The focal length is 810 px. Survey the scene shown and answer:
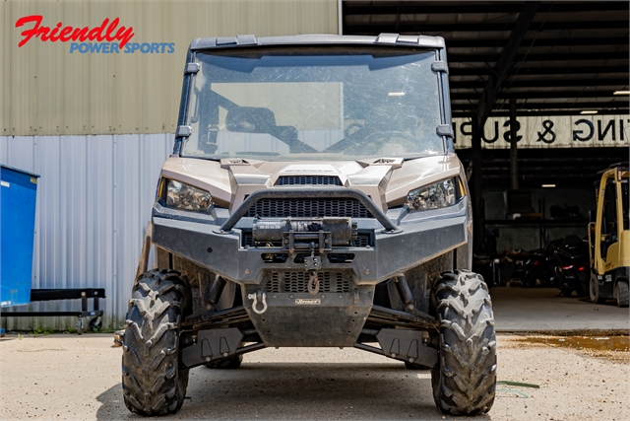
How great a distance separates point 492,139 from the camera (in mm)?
34625

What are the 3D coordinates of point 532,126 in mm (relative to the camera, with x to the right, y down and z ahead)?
(9406, -3626, 35281)

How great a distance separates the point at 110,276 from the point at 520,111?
79.2ft

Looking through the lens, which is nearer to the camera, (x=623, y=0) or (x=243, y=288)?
(x=243, y=288)

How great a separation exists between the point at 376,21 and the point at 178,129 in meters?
14.4

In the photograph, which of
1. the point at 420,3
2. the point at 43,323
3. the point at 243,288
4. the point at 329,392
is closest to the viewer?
the point at 243,288

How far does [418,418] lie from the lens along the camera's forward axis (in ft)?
18.3

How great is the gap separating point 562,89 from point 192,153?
2507 cm

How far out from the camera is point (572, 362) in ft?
29.5

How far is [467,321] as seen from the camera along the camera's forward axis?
17.3 ft

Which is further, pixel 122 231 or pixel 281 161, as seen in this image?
pixel 122 231

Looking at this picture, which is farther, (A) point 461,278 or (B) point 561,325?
(B) point 561,325

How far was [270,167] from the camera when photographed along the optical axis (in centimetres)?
568

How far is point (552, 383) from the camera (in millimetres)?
7465

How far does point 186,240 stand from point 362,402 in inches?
79.8

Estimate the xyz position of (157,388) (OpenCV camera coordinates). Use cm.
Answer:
(-104, 118, 539)

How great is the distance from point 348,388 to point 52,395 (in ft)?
8.23

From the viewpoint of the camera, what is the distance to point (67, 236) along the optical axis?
503 inches

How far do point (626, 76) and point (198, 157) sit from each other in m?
23.8

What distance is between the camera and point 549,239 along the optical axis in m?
41.8

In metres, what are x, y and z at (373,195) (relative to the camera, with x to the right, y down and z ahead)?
(0.38, -0.10, 5.35)

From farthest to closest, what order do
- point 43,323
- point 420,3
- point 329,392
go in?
point 420,3 → point 43,323 → point 329,392

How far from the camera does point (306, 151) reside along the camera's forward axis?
604 cm
